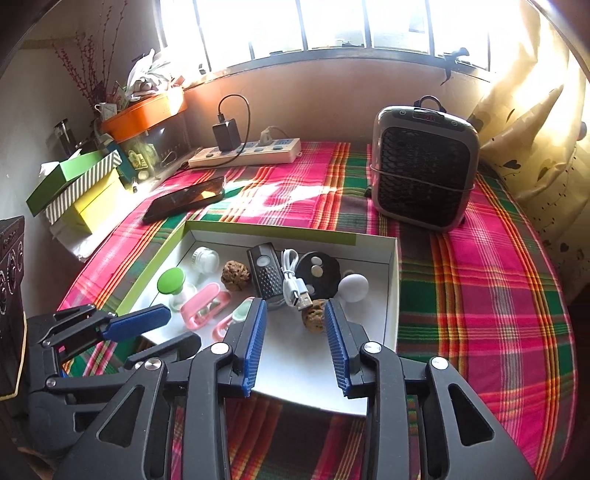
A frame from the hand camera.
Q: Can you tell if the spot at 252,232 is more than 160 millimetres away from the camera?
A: yes
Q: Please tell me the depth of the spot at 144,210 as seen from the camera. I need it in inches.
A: approximately 15.1 inches
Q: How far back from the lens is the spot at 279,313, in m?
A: approximately 0.193 metres
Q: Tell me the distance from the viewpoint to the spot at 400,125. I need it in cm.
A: approximately 17.9 centimetres
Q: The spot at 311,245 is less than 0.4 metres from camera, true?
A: yes
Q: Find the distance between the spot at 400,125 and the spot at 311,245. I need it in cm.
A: approximately 15.1 centimetres
